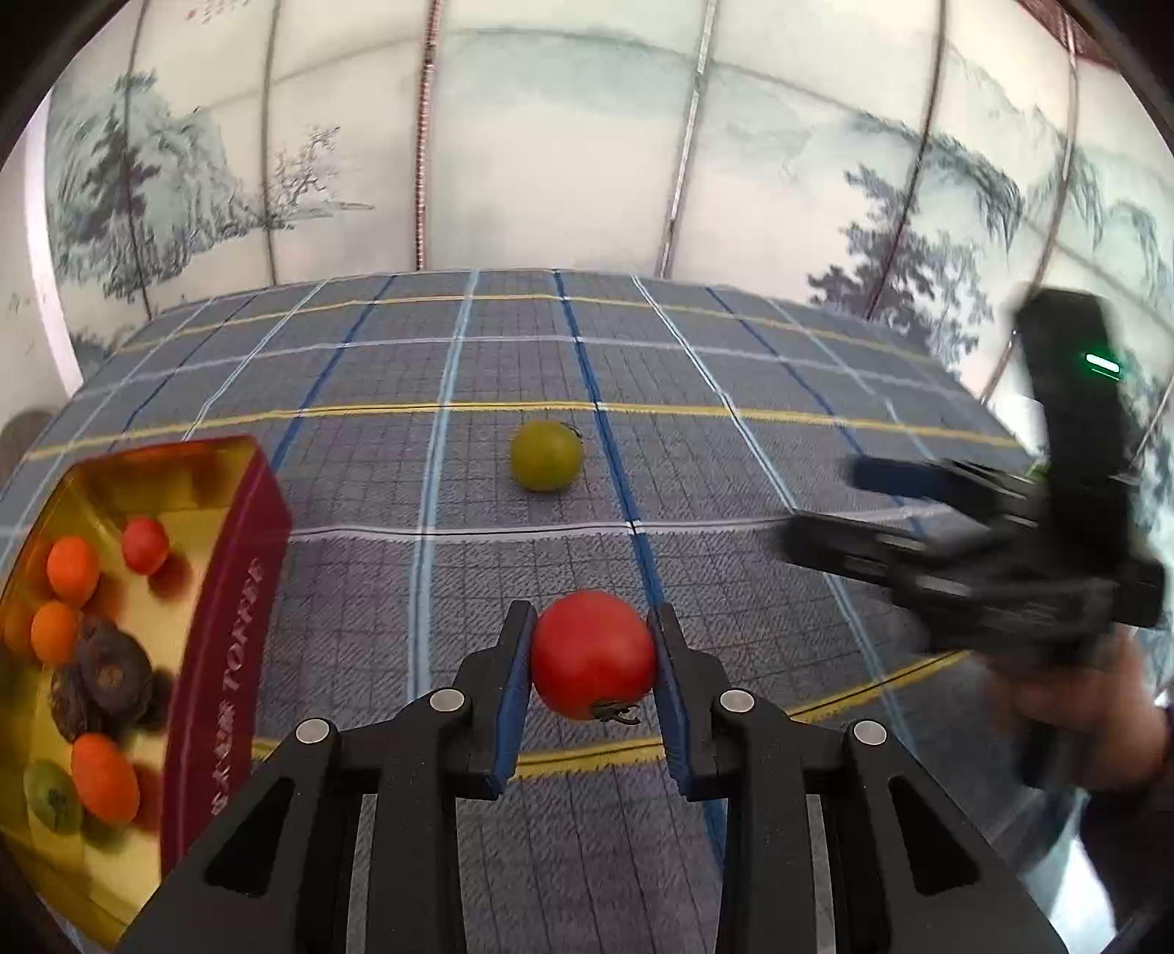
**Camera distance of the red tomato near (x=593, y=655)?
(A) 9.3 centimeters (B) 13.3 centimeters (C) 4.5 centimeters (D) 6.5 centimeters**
A

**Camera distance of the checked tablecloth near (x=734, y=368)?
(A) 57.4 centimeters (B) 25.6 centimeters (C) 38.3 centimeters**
C

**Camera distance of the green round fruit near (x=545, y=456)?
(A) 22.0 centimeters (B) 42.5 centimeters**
A

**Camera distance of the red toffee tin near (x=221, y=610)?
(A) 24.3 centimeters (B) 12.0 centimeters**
B

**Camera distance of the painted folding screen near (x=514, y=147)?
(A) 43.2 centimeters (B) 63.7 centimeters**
B

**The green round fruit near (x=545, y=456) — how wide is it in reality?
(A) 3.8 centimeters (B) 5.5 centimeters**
A

